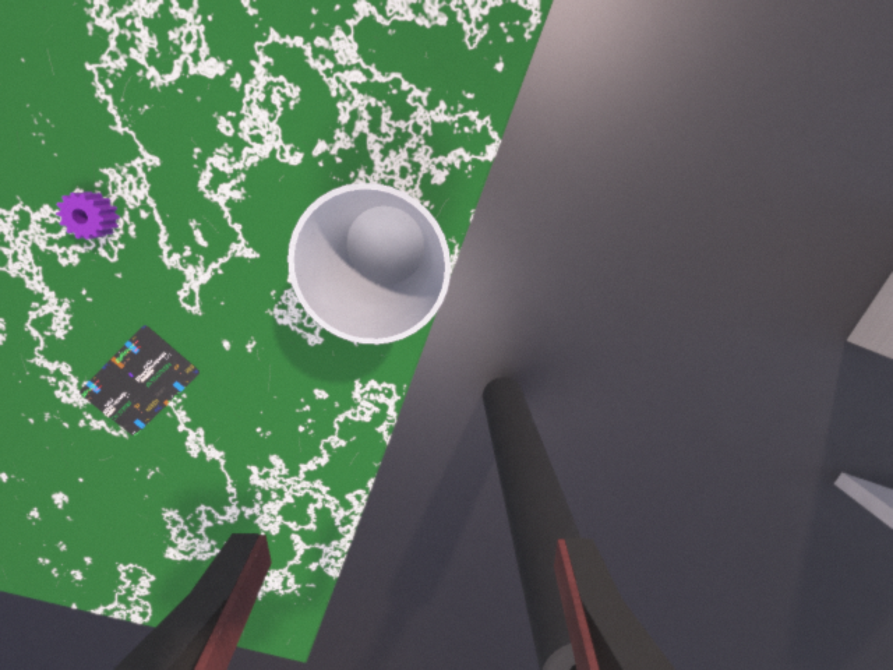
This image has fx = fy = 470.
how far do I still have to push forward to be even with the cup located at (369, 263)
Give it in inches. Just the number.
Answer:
9.8
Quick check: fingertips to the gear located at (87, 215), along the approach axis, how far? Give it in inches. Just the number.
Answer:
9.6
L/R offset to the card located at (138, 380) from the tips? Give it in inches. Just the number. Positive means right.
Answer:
-9.4
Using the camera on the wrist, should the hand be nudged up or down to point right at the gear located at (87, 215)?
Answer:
up
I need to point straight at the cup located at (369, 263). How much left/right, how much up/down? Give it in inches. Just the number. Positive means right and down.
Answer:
-2.1, -0.2
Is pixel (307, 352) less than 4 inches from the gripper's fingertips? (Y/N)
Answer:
N.
